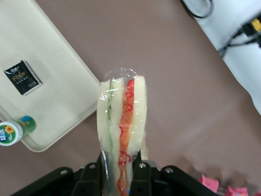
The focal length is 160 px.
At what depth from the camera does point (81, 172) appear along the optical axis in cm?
10.2

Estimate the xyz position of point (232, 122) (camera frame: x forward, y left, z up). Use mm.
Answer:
(502, -322, -79)

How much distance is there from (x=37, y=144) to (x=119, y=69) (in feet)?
1.03

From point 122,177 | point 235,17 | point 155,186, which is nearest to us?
point 155,186

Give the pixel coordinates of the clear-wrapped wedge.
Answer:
[121, 122]

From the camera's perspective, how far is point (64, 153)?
0.45m

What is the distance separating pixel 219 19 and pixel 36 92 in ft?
1.86

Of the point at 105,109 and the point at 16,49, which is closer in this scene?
the point at 105,109

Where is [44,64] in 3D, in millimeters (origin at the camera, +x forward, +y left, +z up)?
(424, 238, 93)

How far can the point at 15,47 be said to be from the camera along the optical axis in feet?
1.35

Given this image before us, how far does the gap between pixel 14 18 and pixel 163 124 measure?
19.72 inches

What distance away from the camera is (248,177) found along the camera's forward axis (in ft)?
1.73

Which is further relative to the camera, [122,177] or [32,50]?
[32,50]

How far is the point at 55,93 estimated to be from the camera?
434mm

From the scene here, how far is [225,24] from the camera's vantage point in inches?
18.45

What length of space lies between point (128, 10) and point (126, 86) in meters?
0.37

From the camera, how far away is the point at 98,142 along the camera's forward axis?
46.1 cm

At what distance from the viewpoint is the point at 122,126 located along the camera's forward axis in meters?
0.13
